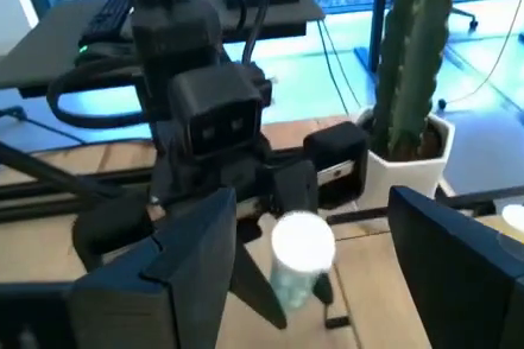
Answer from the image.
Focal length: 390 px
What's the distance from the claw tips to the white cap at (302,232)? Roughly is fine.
Something like 56 mm.
